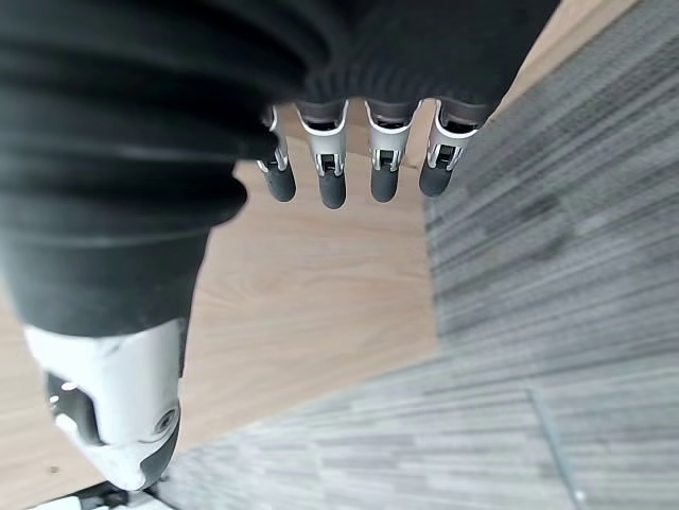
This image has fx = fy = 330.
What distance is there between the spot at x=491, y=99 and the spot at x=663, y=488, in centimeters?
75.0 centimeters
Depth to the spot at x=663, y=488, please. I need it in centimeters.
50.3 centimeters
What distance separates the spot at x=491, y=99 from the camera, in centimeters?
8.6 centimeters
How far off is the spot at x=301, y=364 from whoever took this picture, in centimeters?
51.2 centimeters
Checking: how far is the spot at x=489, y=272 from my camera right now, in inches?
26.7 inches
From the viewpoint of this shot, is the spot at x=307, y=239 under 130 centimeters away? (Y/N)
Y
